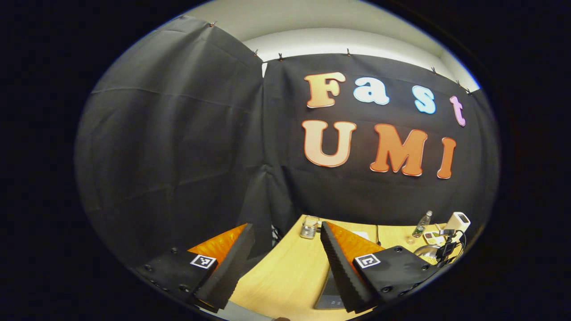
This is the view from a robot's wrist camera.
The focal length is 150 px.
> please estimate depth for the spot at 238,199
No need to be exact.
0.72 meters.
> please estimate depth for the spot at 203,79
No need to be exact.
0.46 meters.
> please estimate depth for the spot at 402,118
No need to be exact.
0.57 meters.
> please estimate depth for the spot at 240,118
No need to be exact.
0.71 meters.
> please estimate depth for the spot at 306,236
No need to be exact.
0.61 meters.
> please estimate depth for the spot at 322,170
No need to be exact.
0.82 meters.
